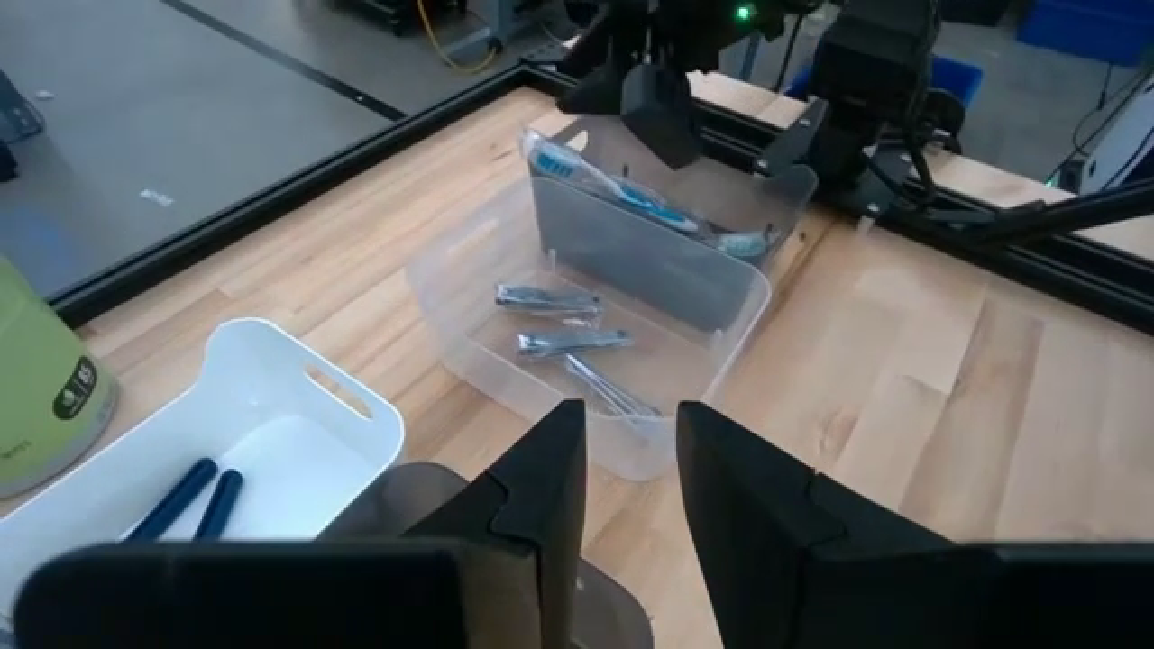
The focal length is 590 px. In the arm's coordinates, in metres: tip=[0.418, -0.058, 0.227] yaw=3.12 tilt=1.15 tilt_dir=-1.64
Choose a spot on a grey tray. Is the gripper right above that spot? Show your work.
Grey tray: pixel (650, 253)
Going straight down, the gripper lands: below the image
Gap right in the image: about 0.053 m
Gap up in the image: about 0.271 m
Image right, in the arm's axes = (cos(yaw), sin(yaw)) = (cos(3.12), sin(3.12)) = (-1.000, 0.022)
Image up, in the arm's axes = (-sin(yaw), cos(yaw)) = (-0.022, -1.000)
Move = gap right * image right + gap up * image up = 0.053 * (-1.000, 0.022) + 0.271 * (-0.022, -1.000) = (-0.059, -0.270) m
Goal = tip + move = (0.418, -0.058) + (-0.059, -0.270) = (0.359, -0.328) m
Length of the move = sqrt((-0.059)^2 + (-0.270)^2) = 0.276 m
Lined up (within 0.02 m)? 0.276 >= 0.02, so no
